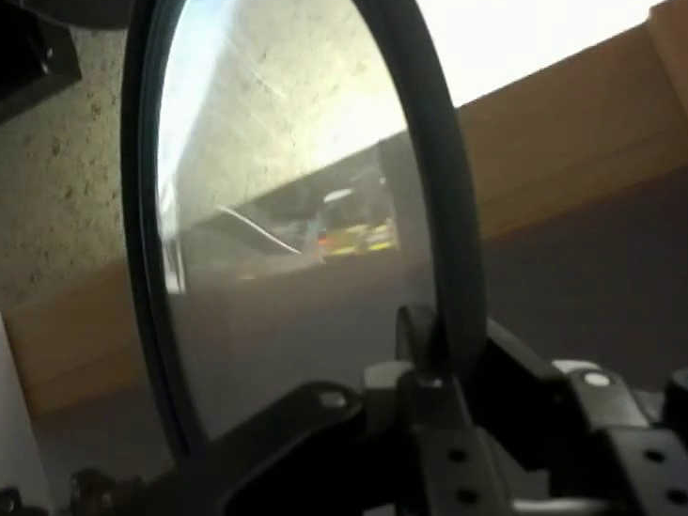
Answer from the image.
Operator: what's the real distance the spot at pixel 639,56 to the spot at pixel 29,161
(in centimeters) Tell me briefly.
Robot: It comes to 65 centimetres.
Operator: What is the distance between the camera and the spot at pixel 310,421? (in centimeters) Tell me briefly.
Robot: I'd estimate 11 centimetres.
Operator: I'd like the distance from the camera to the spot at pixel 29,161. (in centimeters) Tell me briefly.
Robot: I'd estimate 76 centimetres.
